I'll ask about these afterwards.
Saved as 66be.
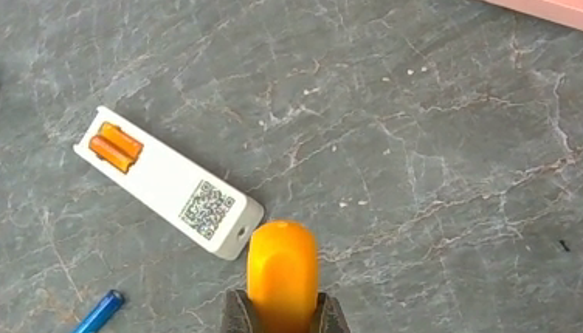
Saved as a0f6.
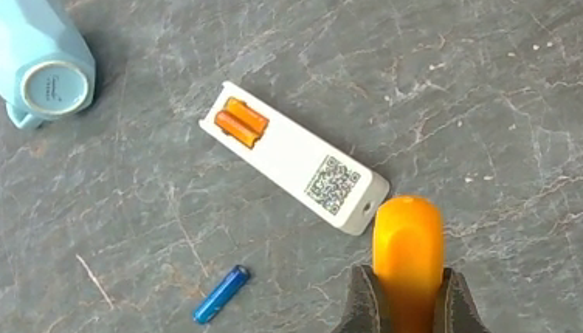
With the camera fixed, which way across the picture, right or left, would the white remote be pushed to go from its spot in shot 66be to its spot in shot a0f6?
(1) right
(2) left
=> 1
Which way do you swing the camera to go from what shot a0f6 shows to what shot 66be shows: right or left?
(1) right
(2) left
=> 1
